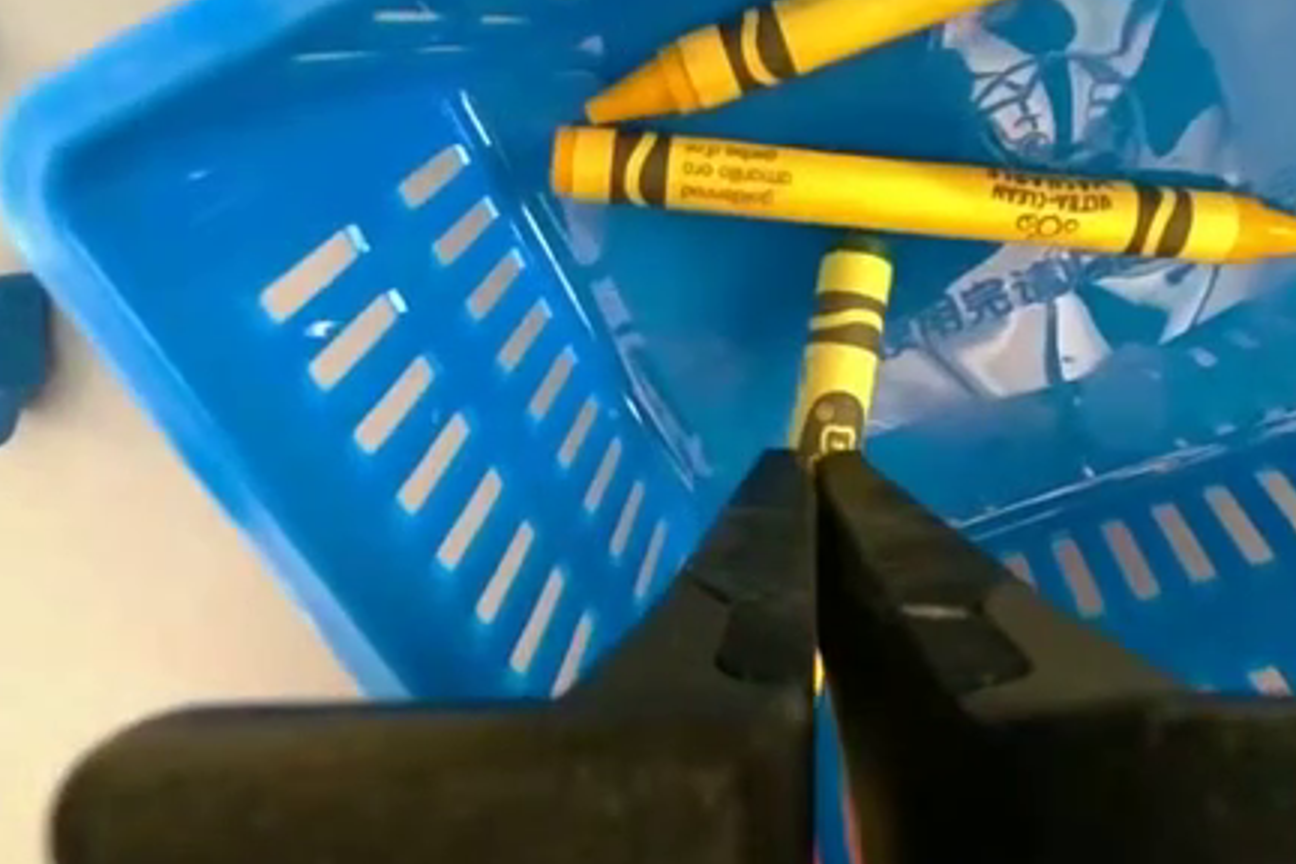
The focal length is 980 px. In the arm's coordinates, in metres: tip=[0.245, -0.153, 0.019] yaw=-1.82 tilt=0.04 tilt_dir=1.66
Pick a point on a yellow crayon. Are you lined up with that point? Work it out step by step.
Yellow crayon: pixel (838, 349)
Spot straight below the gripper: (797, 415)
Gap right in the image ≈ 0.003 m
Gap up in the image ≈ 0.015 m
Image right, in the arm's axes = (cos(yaw), sin(yaw)) = (cos(-1.82), sin(-1.82)) = (-0.247, -0.969)
Image up, in the arm's axes = (-sin(yaw), cos(yaw)) = (0.969, -0.247)
Move = gap right × image right + gap up × image up = 0.003 × (-0.247, -0.969) + 0.015 × (0.969, -0.247) = (0.014, -0.007) m
Target = tip + move = (0.245, -0.153) + (0.014, -0.007) = (0.259, -0.160) m
Length of the move = √(0.014² + (-0.007)²) = 0.016 m
Lined up (within 0.02 m)? 0.016 < 0.02, so yes
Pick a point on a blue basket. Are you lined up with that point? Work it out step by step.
Blue basket: pixel (301, 379)
Spot straight below the gripper: (797, 415)
Gap right in the image ≈ -0.043 m
Gap up in the image ≈ 0.025 m
Image right, in the arm's axes = (cos(yaw), sin(yaw)) = (cos(-1.82), sin(-1.82)) = (-0.247, -0.969)
Image up, in the arm's axes = (-sin(yaw), cos(yaw)) = (0.969, -0.247)
Move = gap right × image right + gap up × image up = -0.043 × (-0.247, -0.969) + 0.025 × (0.969, -0.247) = (0.035, 0.035) m
Target = tip + move = (0.245, -0.153) + (0.035, 0.035) = (0.280, -0.118) m
Length of the move = √(0.035² + 0.035²) = 0.049 m
Lined up (within 0.02 m)? 0.049 ≥ 0.02, so no
